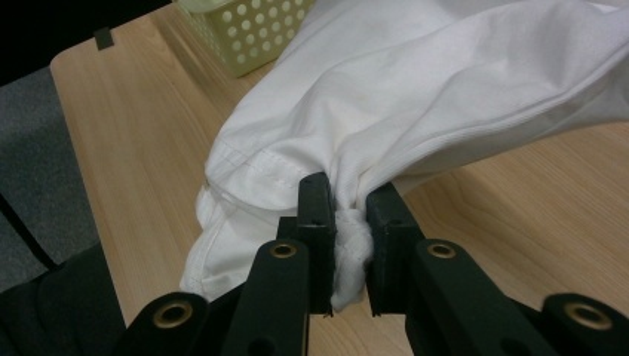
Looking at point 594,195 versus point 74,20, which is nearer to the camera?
point 594,195

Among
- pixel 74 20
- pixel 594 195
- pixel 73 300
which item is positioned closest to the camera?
pixel 594 195

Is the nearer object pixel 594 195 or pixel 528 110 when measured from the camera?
pixel 528 110

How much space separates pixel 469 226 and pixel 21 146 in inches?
62.34

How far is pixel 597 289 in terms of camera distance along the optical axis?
0.657ft

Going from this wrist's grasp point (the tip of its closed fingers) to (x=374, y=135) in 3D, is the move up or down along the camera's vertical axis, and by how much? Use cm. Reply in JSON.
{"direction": "up", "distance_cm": 2.0}

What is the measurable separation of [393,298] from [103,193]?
29.4 centimetres

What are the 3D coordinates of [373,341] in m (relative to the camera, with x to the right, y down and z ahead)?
(0.037, 0.102, 0.199)

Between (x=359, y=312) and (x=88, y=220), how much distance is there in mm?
1090

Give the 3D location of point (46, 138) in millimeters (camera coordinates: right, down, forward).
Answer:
(-1021, -149, 1223)

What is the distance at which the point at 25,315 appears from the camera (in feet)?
1.013

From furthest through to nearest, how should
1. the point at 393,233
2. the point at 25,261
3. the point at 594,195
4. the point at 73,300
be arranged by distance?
1. the point at 25,261
2. the point at 73,300
3. the point at 594,195
4. the point at 393,233

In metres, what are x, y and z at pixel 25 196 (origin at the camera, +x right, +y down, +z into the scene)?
(-0.981, 0.065, 1.090)

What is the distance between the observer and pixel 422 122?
10.0cm

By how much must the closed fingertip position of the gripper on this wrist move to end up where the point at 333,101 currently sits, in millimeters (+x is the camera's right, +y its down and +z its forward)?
(-2, -35, 9)

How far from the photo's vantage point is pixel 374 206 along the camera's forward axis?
8.5 centimetres

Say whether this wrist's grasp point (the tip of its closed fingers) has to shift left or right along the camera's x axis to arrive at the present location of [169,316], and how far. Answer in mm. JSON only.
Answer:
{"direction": "left", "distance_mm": 34}

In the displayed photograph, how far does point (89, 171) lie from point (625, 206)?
17.24 inches

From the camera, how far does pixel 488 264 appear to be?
8.49 inches

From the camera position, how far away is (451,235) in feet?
0.752

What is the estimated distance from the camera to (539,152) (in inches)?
10.11

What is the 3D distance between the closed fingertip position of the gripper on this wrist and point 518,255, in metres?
0.173

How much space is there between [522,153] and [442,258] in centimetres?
24.3

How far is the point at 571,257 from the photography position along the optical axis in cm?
21.2

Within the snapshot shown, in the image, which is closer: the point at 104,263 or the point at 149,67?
the point at 104,263

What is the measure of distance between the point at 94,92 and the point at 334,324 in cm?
35.9

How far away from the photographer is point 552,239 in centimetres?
22.0
